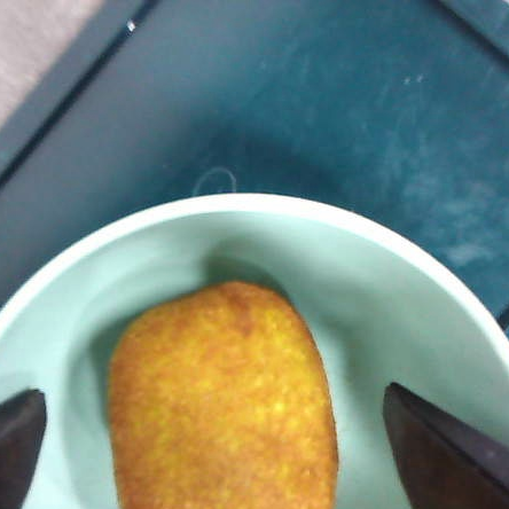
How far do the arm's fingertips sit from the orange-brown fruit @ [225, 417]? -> around 0.008 meters
